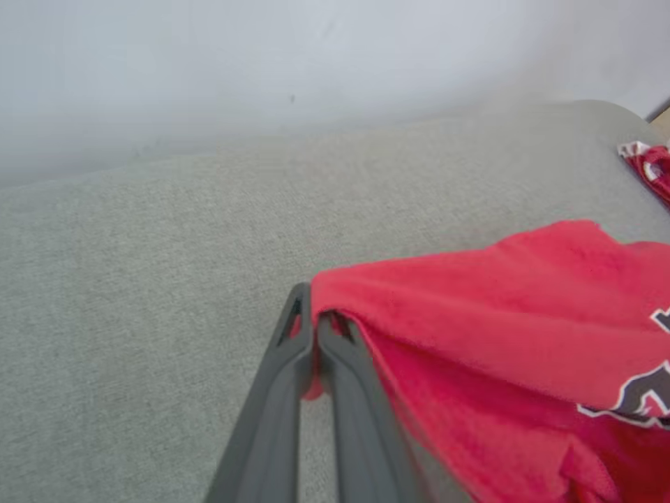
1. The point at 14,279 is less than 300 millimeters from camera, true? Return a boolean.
True
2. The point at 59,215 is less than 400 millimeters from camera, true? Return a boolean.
True
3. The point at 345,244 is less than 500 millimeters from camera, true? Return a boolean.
True
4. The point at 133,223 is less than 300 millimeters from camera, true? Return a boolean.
True
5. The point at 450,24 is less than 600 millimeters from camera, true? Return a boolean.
True
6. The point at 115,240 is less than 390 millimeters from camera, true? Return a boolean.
True
